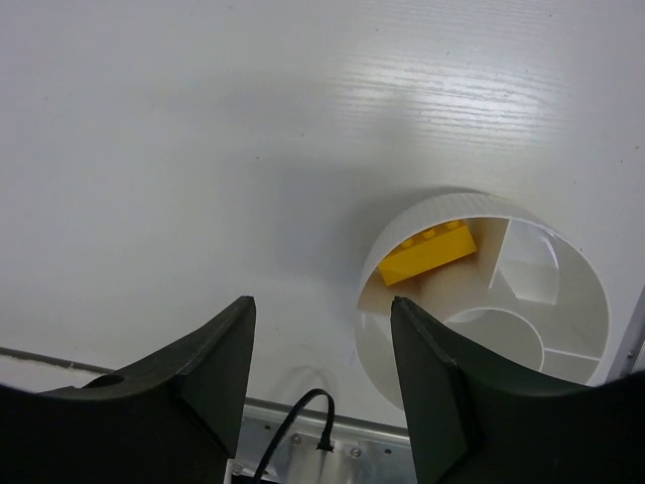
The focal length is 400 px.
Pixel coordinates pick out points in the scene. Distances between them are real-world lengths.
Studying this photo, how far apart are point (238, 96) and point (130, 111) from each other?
0.094 meters

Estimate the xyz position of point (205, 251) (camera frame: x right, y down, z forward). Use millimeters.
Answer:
(-111, 4, 353)

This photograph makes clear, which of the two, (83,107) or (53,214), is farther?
(53,214)

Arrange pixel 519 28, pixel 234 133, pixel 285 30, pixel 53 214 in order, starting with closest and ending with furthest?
pixel 519 28 → pixel 285 30 → pixel 234 133 → pixel 53 214

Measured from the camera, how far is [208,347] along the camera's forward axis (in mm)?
94

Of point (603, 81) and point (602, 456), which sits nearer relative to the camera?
point (602, 456)

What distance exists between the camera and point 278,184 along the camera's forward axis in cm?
32.3

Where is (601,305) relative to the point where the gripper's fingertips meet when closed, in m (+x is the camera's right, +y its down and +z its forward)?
(0.158, 0.012, 0.076)

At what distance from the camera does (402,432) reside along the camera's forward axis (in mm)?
381

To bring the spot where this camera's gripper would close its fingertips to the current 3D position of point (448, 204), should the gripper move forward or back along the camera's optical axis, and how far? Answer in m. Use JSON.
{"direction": "forward", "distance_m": 0.101}

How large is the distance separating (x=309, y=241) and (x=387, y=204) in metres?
0.072

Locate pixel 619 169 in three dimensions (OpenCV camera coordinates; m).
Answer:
(0.207, -0.055, 0.281)

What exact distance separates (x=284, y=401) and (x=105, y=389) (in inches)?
13.89

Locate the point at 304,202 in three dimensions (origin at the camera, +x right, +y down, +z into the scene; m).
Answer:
(-0.020, -0.037, 0.325)

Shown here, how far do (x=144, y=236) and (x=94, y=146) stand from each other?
8.6 cm

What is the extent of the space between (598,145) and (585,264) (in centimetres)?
11.2

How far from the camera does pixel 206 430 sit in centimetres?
8.8

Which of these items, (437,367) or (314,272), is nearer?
(437,367)

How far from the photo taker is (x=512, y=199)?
11.76 inches

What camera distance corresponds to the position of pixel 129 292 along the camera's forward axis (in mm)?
380

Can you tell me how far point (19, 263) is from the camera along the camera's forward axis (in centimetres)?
39.0

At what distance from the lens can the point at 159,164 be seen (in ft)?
1.095

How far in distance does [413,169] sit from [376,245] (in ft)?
0.240

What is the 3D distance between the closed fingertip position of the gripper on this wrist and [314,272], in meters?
0.195

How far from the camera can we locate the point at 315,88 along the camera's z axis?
295mm

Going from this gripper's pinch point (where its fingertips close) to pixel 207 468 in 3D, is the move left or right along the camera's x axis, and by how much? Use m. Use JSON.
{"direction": "left", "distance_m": 0.025}

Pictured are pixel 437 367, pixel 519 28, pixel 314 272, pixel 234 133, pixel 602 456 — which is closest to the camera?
pixel 602 456
